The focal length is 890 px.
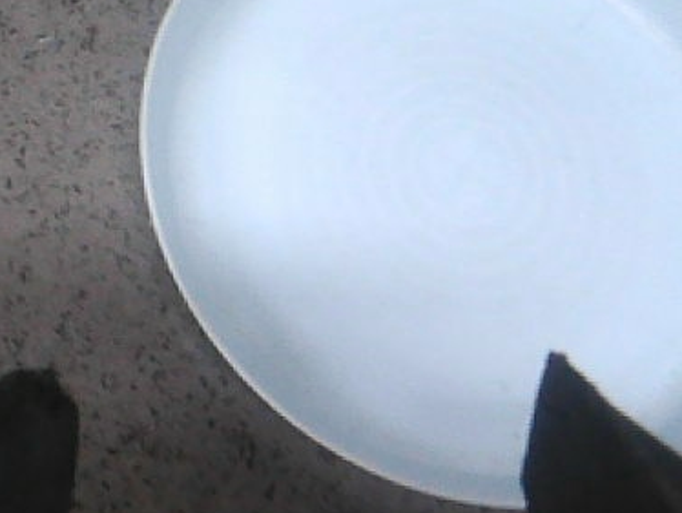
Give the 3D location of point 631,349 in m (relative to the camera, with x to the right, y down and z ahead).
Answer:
(0.081, 0.026, 0.254)

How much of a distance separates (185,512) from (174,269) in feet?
0.194

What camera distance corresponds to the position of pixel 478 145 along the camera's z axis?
26.7 cm

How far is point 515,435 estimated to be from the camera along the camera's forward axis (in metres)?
0.237

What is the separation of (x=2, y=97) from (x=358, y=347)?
0.120m

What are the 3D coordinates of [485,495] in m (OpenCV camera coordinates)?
(0.034, 0.057, 0.217)

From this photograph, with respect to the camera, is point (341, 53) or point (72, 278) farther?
point (341, 53)

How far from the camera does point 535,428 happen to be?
0.117 meters

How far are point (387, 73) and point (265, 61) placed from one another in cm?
3.7

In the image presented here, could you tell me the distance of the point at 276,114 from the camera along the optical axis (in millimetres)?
258

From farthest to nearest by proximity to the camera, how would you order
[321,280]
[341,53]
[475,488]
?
[341,53] > [321,280] > [475,488]

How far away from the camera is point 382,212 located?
0.253 meters

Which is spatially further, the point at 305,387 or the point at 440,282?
the point at 440,282

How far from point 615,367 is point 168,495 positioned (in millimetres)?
125

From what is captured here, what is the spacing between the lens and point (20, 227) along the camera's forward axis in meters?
0.234

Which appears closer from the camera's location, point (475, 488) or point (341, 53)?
point (475, 488)

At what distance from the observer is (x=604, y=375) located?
0.818 feet

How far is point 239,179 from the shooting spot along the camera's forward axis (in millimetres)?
248

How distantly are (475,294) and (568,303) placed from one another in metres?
0.027

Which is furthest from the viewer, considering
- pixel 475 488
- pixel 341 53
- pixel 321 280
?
pixel 341 53

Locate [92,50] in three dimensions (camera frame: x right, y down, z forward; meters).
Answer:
(-0.072, -0.060, 0.255)

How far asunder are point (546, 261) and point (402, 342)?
0.166 ft

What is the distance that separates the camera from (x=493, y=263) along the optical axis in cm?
25.5
